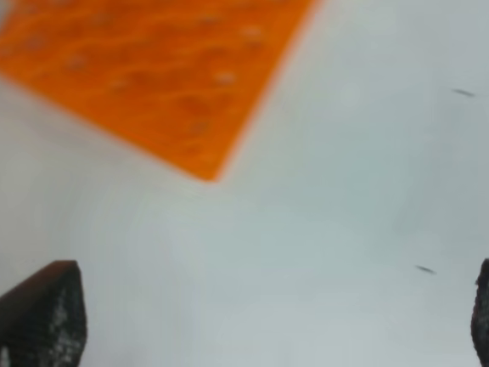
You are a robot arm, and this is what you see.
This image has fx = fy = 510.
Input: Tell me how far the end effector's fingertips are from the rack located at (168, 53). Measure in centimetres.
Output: 25.4 centimeters
